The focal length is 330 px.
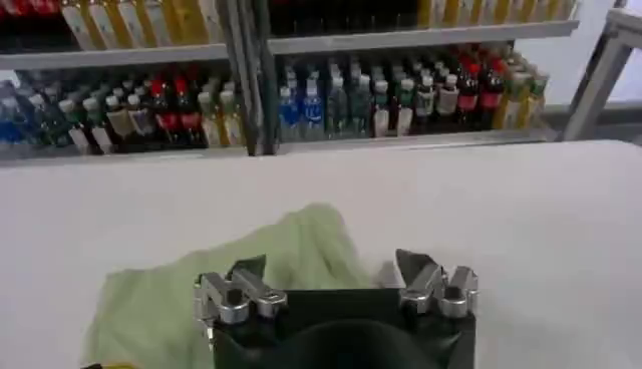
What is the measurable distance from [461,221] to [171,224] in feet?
0.757

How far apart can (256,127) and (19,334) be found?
0.856 meters

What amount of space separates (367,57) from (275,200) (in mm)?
1021

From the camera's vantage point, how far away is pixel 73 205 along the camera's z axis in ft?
0.947

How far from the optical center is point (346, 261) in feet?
0.756

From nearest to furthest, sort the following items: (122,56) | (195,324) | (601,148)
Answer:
(195,324) < (601,148) < (122,56)

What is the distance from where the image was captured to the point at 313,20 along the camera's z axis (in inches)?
36.96

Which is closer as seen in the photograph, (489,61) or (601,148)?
(601,148)

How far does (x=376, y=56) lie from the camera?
1168 millimetres

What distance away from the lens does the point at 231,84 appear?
1.093 m

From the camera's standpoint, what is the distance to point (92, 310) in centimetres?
20.8

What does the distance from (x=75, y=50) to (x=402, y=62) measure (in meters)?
1.009

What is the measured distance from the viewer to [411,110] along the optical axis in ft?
3.491

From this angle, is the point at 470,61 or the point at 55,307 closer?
the point at 55,307

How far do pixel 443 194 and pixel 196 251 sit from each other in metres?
0.205

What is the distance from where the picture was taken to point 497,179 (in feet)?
0.972

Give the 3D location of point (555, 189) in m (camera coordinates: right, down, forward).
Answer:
(0.199, -0.002, 0.284)

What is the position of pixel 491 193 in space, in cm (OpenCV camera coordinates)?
(14.2, 0.2, 28.3)

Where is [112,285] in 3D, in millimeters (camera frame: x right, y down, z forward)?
(-143, 63, 222)

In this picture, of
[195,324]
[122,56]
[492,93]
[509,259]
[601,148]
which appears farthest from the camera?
[492,93]

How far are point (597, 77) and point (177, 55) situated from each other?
113.3 cm

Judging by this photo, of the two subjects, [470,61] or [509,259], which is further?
[470,61]

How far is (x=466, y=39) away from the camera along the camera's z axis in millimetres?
944
